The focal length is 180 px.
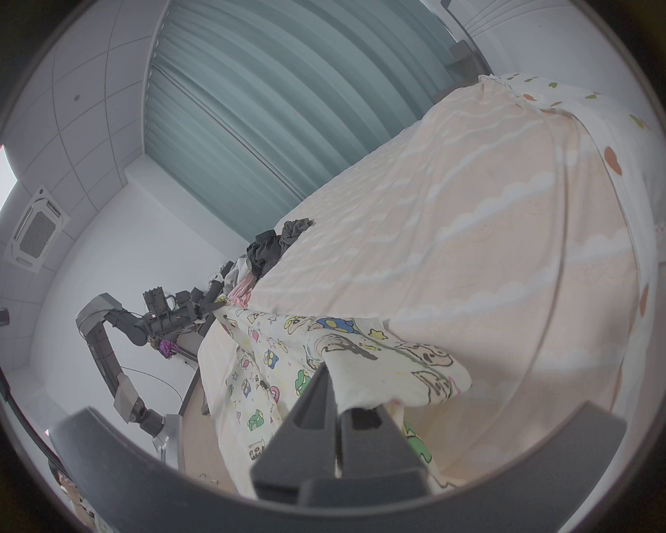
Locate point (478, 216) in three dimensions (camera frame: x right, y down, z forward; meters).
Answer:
(0.135, -0.047, 0.134)

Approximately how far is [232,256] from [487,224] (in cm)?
314.3

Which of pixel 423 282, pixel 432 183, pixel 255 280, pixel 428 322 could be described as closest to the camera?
pixel 428 322

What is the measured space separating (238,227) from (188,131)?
1.55 m

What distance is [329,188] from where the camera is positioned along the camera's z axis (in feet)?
3.46

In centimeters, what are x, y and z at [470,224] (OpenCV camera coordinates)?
(13.1, -4.0, 14.2)

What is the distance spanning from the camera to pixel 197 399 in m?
1.75

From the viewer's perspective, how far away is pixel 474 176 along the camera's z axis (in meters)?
0.14

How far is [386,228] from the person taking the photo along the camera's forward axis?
0.32m

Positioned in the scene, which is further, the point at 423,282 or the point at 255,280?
the point at 255,280

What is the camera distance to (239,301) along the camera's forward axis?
31.25 inches

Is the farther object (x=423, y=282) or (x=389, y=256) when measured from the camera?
(x=389, y=256)

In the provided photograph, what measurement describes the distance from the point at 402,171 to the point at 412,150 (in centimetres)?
7.0

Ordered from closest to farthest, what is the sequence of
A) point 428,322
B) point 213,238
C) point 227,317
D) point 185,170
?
1. point 428,322
2. point 227,317
3. point 185,170
4. point 213,238

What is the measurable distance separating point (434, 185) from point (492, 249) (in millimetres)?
129

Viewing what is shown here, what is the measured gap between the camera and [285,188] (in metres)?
1.73

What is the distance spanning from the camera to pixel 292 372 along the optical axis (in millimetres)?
274

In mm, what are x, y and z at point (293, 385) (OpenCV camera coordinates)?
(-63, 192, 256)

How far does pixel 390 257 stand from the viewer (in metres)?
0.27

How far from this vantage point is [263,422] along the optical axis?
237 mm

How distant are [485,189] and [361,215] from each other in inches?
13.65

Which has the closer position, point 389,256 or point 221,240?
point 389,256

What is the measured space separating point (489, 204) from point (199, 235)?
317.5 centimetres
